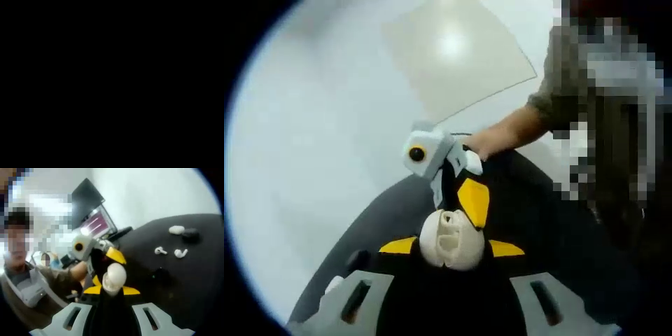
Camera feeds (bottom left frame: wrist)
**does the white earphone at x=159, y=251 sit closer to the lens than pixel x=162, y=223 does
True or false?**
True.

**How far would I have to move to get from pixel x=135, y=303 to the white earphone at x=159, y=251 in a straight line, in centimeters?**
12.9

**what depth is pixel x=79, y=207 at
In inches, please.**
25.7

